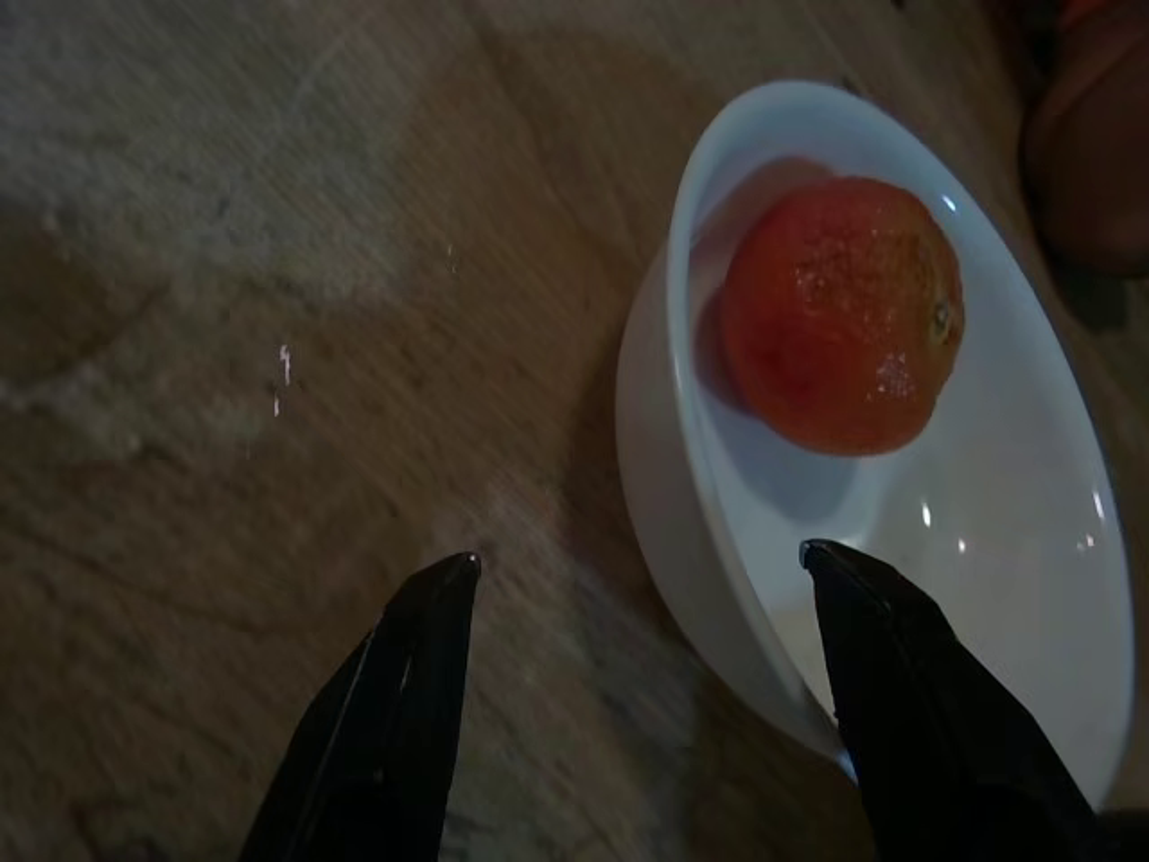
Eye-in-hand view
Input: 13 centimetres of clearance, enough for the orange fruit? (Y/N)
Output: Y
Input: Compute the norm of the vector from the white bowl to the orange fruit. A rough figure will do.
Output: About 7 centimetres
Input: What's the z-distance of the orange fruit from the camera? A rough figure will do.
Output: About 14 centimetres
